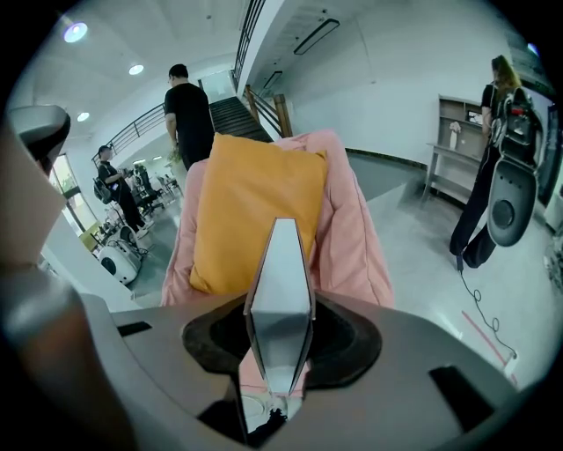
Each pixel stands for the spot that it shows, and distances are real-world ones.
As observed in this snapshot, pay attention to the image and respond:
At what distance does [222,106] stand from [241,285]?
5348 mm

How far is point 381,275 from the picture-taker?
229 millimetres

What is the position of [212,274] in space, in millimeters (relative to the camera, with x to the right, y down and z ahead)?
(-194, 139, 326)

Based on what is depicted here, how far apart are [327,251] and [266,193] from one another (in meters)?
0.225

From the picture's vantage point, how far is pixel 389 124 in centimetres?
139.8

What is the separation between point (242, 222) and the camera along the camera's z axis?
1.061ft

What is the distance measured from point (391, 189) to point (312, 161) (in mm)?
1148

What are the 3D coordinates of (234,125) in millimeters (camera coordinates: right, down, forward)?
(-1271, -2567, 2881)

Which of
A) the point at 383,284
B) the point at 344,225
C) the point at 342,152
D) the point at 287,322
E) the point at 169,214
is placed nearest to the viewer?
the point at 287,322

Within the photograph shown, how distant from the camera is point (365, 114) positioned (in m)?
1.645

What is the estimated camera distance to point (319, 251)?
0.443 m

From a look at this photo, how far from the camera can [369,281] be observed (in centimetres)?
22.8

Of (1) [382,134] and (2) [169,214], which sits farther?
(2) [169,214]

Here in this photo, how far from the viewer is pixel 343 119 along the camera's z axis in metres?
2.102

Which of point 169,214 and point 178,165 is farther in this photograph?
point 169,214

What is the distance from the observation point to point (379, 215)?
103.5cm

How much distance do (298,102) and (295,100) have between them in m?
0.195
